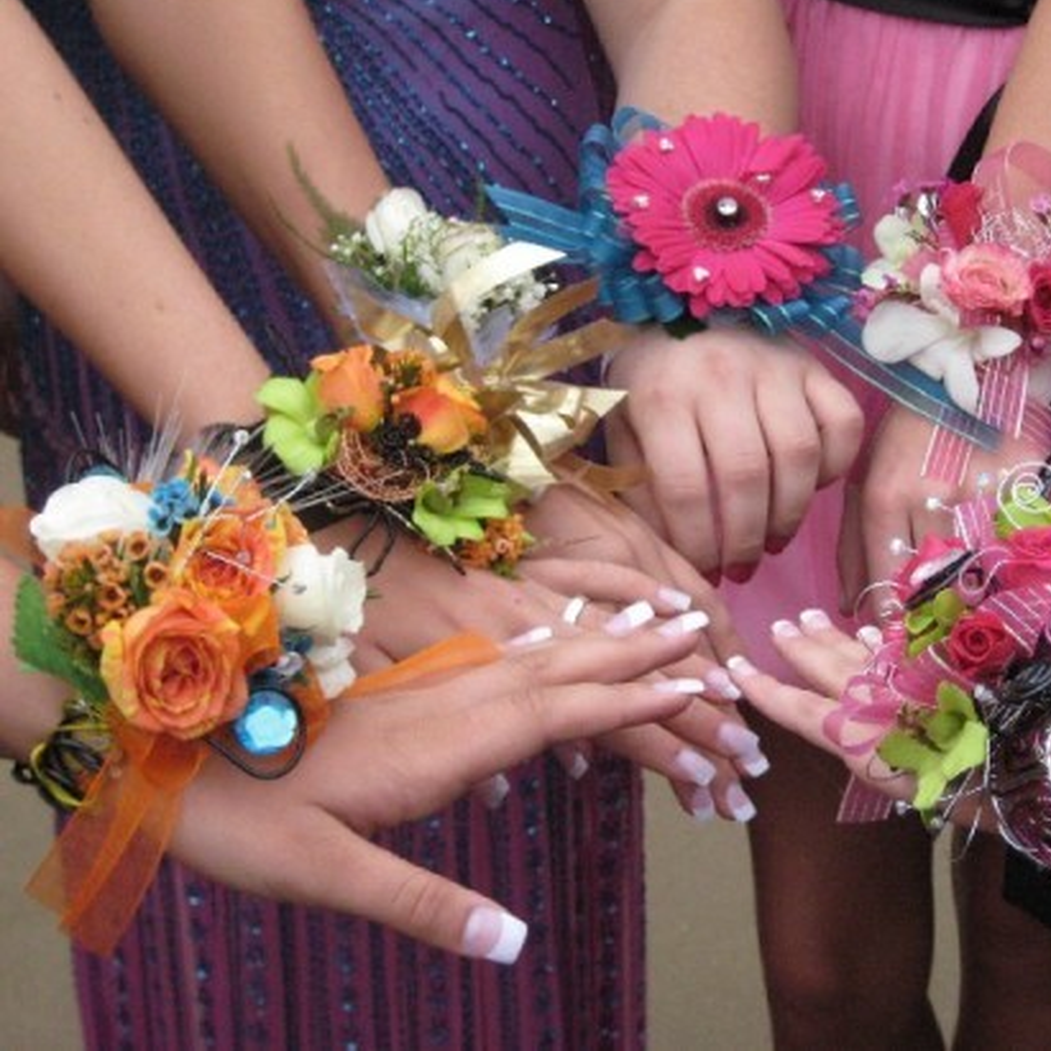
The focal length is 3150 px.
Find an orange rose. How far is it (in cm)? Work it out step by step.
Pixel: (175, 666)
Opposite edges: (103, 640), (246, 691)
Span in pixels = √((246 − 103)² + (691 − 640)²) = 152 px
Physical span ≈ 4.5 cm
Depth = focal length × physical span ÷ span in pixels = 3150 × 4.5 ÷ 152 = 93.3 cm
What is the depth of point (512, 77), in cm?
118.7
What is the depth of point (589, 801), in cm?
125.9
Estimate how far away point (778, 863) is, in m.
1.32
